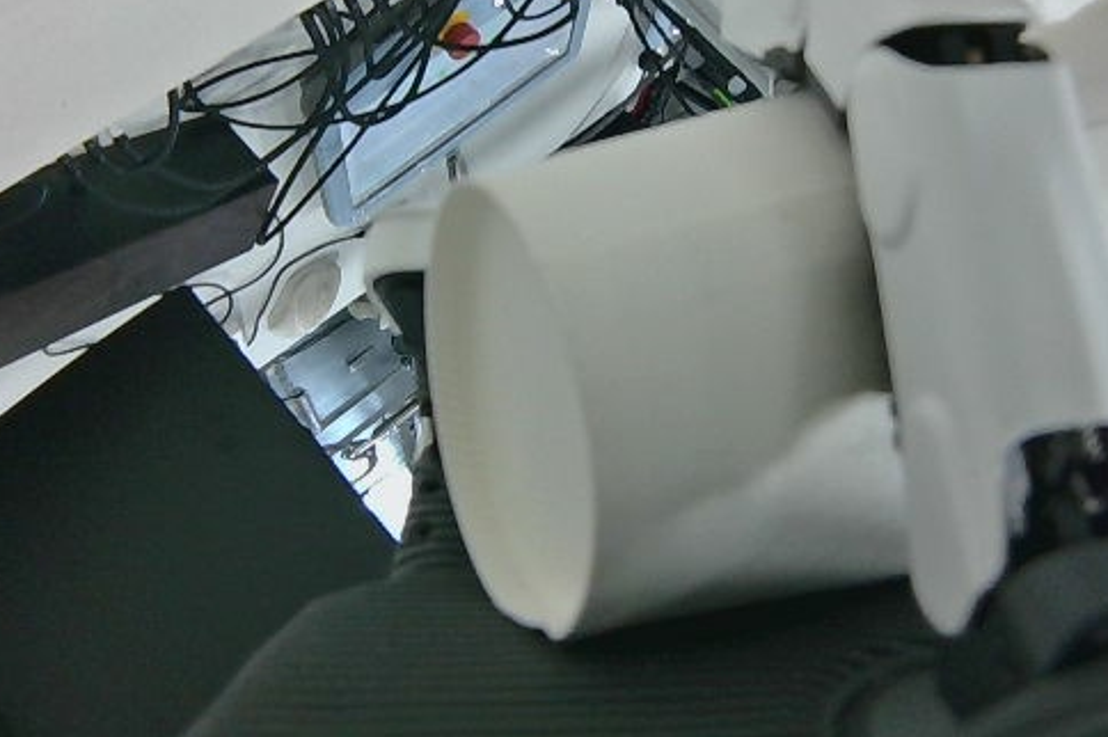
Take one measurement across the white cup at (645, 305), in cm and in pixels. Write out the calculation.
True span ≈ 4.3 cm
Endpoints: (613, 140), (704, 607)
Apparent span = sqrt((704 - 613)^2 + (607 - 140)^2) = 476 px
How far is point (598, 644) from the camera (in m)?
0.095
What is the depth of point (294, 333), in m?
1.082
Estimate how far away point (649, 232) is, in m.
0.090
